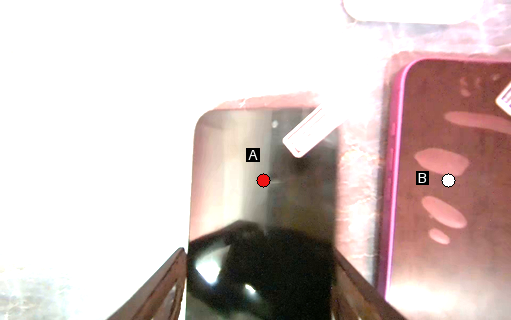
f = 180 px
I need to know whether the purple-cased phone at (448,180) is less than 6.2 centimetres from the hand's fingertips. no
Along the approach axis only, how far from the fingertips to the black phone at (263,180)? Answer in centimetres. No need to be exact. 1 centimetre
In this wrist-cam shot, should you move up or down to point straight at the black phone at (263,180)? up
